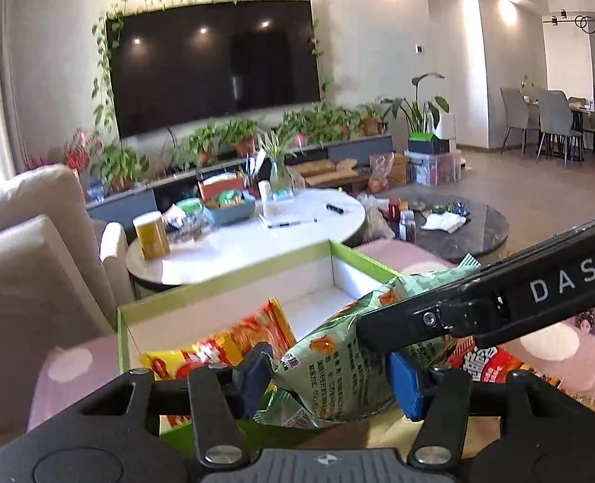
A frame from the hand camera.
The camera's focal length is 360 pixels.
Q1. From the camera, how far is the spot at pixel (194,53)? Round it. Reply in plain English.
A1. The distance between the lens and the spot at pixel (194,53) is 226 cm.

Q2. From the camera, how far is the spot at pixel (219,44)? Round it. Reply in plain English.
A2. The distance between the lens and the spot at pixel (219,44) is 231 cm.

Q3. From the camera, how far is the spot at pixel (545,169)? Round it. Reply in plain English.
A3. The distance between the lens and the spot at pixel (545,169) is 321 cm.

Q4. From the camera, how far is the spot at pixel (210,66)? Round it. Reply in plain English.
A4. The distance between the lens and the spot at pixel (210,66) is 234 cm.

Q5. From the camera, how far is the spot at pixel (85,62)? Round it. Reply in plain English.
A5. The distance between the lens and the spot at pixel (85,62) is 192 cm.

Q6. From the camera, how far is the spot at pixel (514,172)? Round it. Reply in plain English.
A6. The distance between the lens and the spot at pixel (514,172) is 314 cm.

